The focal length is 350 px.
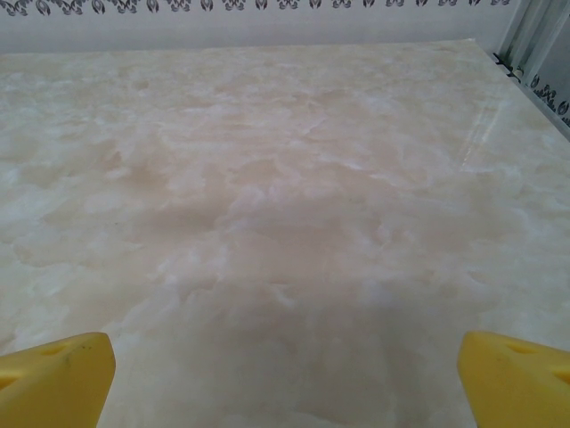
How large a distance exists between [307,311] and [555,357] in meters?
0.12

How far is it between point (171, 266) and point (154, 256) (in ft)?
0.05

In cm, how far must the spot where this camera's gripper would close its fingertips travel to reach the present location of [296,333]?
8.9

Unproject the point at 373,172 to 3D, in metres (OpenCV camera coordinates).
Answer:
(0.065, -0.033, 0.259)

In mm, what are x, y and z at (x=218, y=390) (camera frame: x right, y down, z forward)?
(-31, 80, 161)

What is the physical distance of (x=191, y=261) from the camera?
209 mm

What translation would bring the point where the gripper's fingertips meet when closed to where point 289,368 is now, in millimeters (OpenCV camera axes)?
(2, 37, 74)

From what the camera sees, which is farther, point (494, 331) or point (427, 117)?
point (427, 117)

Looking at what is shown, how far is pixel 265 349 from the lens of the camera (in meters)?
0.17

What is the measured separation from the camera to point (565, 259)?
0.21 metres

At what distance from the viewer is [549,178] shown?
254mm

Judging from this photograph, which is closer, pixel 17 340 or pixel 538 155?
pixel 17 340

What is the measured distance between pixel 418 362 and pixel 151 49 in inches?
17.00

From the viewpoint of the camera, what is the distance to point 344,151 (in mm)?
276

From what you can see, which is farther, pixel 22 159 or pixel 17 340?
pixel 22 159

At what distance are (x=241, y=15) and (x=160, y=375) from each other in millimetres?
381

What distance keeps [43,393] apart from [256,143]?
0.777ft

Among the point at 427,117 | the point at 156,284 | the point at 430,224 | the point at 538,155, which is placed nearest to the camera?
the point at 156,284

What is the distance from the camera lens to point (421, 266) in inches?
8.07

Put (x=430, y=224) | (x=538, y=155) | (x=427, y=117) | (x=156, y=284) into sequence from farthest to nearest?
(x=427, y=117) > (x=538, y=155) > (x=430, y=224) > (x=156, y=284)

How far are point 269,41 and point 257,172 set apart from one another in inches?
9.33

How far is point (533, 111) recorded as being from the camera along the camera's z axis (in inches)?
12.27

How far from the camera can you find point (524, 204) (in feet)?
0.78

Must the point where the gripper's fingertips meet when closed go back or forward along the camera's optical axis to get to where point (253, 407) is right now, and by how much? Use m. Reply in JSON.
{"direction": "forward", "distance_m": 0.063}

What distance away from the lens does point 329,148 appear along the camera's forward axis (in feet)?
0.92

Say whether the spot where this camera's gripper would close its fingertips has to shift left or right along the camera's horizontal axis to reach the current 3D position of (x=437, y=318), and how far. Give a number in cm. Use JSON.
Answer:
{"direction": "right", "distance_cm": 8.0}

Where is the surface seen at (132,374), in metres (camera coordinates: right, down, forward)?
(-0.073, 0.075, 0.166)
